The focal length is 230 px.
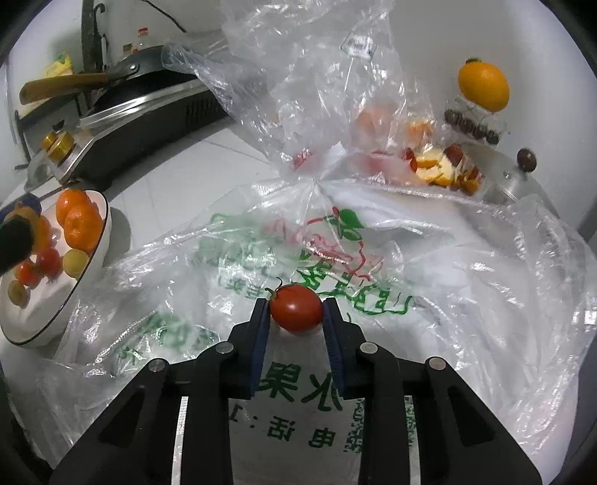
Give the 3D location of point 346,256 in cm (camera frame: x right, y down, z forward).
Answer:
(3.2, 0.8, 14.1)

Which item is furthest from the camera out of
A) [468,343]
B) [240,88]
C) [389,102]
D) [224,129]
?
[224,129]

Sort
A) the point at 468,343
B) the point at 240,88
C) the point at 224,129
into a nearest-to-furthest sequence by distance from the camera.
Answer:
the point at 468,343
the point at 240,88
the point at 224,129

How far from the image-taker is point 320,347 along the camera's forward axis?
12.1 centimetres

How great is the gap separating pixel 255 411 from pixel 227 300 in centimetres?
6.8

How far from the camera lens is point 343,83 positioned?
0.18 m

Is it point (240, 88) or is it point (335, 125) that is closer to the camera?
point (335, 125)

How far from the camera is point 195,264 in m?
0.14

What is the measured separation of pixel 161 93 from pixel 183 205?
0.18 m

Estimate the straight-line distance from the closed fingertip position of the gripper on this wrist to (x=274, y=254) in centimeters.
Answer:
3.7

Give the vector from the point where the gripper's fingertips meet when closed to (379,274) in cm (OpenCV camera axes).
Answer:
(5.2, -1.7, 0.8)

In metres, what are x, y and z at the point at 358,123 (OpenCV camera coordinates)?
(0.060, -0.114, 0.191)

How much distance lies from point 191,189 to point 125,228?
3.13 inches

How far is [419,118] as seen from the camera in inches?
9.80

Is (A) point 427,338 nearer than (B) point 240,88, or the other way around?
(A) point 427,338

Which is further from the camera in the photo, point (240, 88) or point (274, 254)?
point (240, 88)

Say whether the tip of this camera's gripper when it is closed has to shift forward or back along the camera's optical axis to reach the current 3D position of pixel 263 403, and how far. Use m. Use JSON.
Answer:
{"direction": "back", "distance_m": 0.031}

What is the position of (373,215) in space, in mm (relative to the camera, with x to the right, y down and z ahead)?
(47, -17, 132)

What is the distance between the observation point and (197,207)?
0.645 feet

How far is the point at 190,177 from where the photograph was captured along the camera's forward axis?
0.23m

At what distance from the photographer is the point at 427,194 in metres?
0.11

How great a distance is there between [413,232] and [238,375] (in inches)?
4.77

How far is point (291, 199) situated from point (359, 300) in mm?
79

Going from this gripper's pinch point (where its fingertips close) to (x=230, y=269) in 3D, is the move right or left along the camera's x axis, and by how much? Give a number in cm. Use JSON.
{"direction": "left", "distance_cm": 4.3}

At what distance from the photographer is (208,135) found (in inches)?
12.28

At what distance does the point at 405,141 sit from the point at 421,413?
24.1 cm

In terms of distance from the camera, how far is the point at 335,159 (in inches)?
5.33
